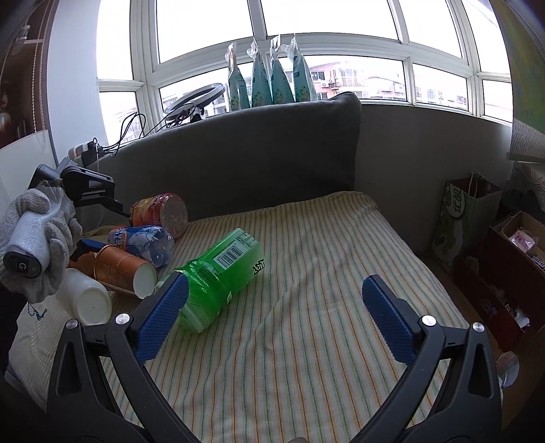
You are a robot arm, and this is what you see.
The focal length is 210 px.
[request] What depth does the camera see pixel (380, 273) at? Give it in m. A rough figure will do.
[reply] about 0.21 m
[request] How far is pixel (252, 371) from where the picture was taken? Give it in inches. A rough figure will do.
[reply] about 6 in
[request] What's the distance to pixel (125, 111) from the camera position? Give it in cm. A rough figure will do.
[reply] about 84 cm
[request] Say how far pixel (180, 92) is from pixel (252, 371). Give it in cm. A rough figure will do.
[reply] about 136 cm
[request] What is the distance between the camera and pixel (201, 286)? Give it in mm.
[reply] about 177 mm
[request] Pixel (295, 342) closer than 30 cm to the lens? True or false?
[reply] true
